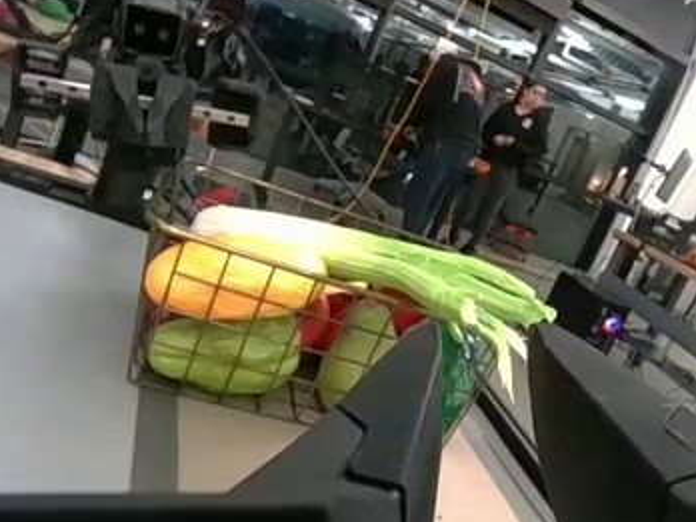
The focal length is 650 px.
farther from camera (the spot at pixel (x=367, y=29) vs the basket at (x=155, y=343)) ... spot at pixel (x=367, y=29)
depth order the spot at pixel (x=307, y=309) vs the spot at pixel (x=537, y=73) - farther ... spot at pixel (x=537, y=73)
Euclidean the spot at pixel (x=229, y=125)–the basket at (x=155, y=343) (meters) ... 0.21
